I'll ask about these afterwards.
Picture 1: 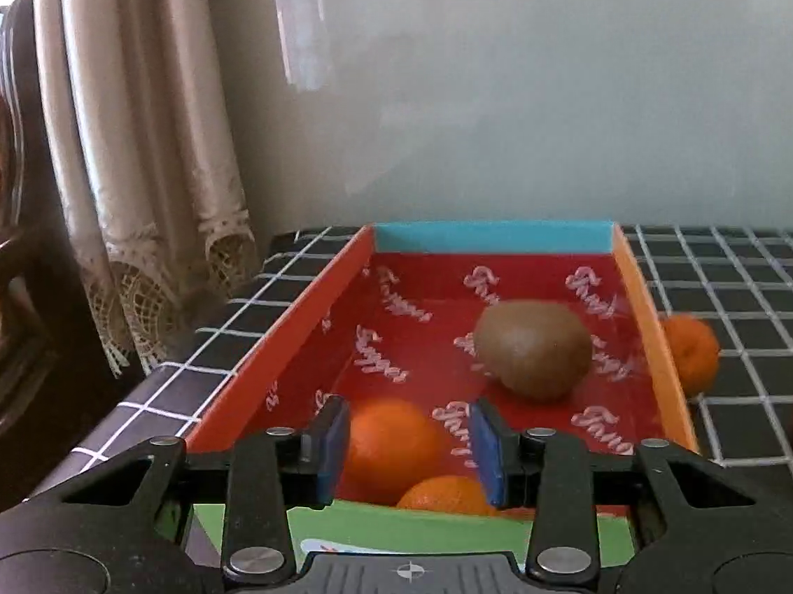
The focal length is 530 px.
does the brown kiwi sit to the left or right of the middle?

right

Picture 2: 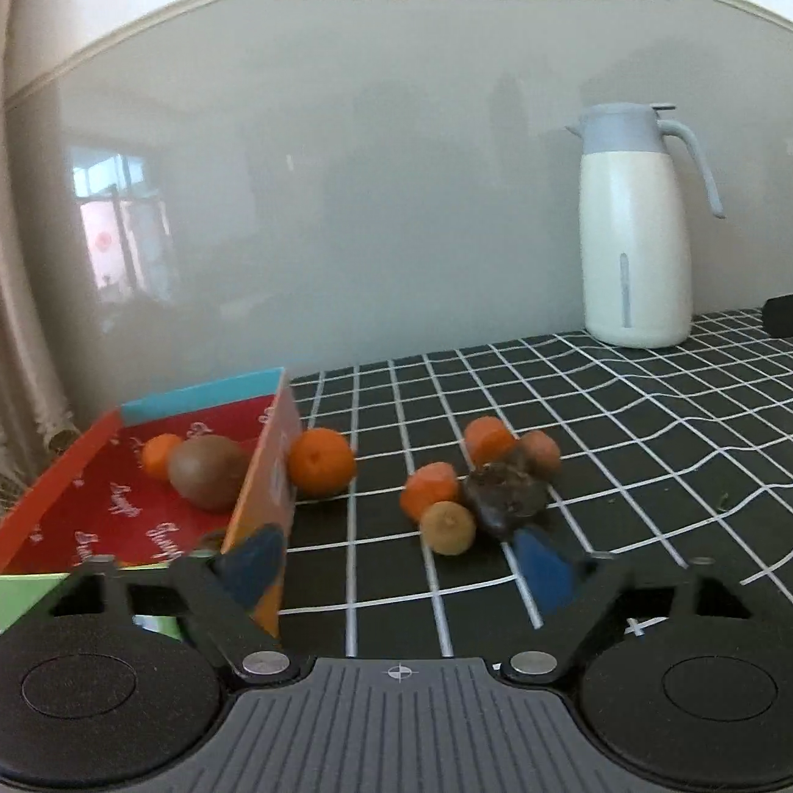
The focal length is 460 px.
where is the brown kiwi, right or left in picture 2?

left

